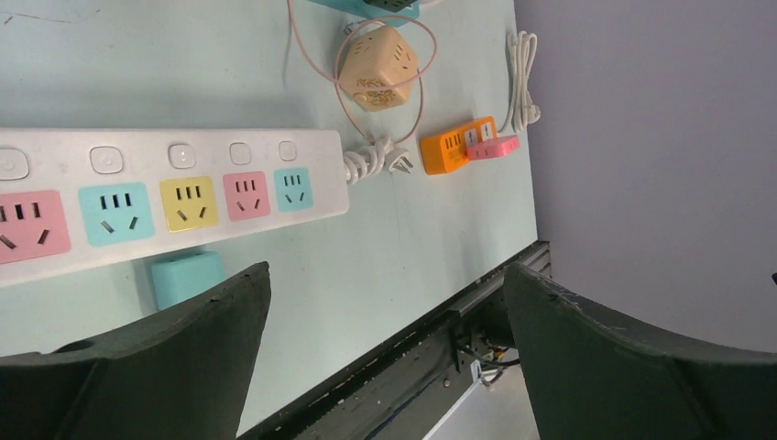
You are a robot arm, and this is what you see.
In image coordinates, the pink plug lies on the following side of the gripper: right.
Looking at the orange power strip, you'd find the gripper off to the left in this shot.
